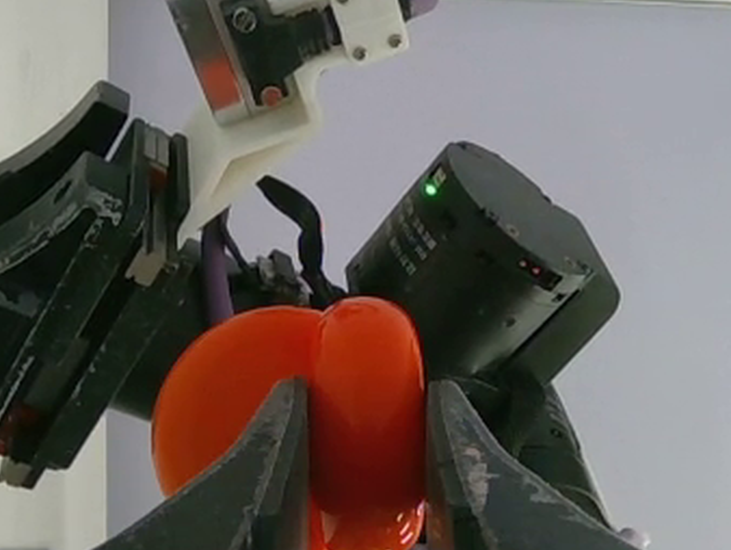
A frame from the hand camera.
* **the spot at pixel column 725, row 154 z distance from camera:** 97.3cm
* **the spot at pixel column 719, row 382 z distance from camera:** 95.6cm
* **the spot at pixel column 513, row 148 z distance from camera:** 94.4cm
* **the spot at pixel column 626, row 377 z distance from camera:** 94.5cm
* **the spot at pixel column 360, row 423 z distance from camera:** 13.6cm
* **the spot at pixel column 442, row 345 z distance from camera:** 23.9cm
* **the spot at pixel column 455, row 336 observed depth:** 23.7cm
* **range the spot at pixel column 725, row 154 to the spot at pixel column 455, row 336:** 84.9cm
